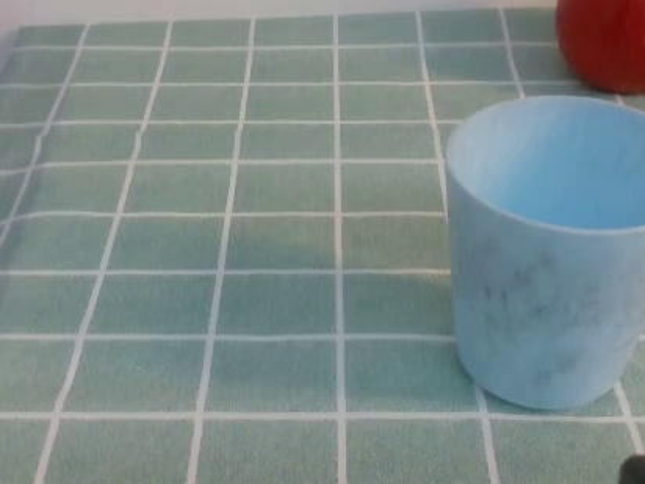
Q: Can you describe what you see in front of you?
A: I see a light blue cup on a green surface with a white grid pattern, with part of a rounded red object behind it at the upper right.
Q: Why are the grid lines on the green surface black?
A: The grid lines on the green surface aren't black; they are white.
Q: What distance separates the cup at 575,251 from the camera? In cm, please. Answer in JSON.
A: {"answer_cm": 27.6}
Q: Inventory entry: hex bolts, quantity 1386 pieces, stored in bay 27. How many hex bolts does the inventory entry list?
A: 1386 pieces
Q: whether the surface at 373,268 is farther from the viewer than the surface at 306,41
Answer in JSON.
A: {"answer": false}
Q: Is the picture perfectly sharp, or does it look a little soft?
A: It looks a little soft, with fine details slightly blurred.
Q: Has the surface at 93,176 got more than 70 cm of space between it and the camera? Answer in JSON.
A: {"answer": false}
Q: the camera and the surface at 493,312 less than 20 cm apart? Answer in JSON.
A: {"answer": false}
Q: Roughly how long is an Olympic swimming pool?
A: 50 metres
